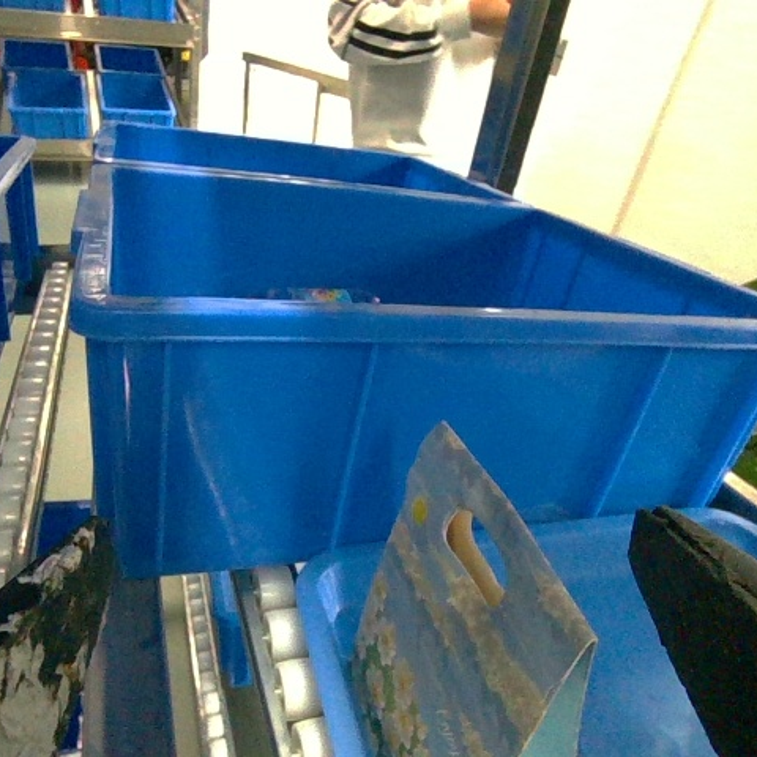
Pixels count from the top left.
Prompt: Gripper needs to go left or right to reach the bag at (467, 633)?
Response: Right, that's it.

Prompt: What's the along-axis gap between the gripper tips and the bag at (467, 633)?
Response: Approximately 83 mm.

